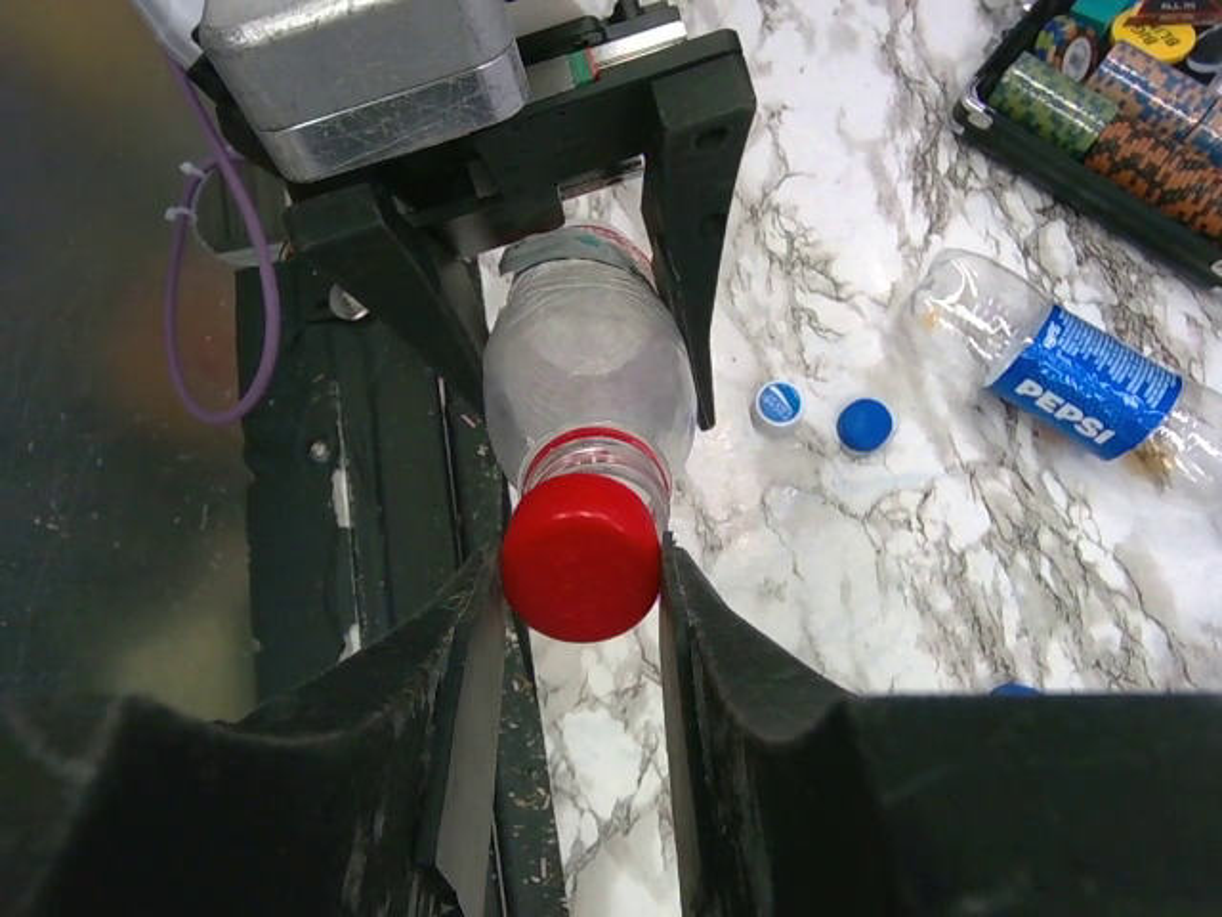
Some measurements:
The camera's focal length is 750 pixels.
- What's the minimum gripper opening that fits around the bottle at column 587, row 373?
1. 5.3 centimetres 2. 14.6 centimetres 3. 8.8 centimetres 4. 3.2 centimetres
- 1
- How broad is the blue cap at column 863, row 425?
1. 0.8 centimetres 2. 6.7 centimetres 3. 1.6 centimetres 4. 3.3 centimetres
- 4
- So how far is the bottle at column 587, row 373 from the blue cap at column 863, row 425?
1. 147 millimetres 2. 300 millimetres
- 2
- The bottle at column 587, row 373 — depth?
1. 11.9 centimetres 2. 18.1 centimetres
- 2
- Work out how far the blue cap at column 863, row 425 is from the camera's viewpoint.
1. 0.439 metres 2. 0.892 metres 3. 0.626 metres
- 1
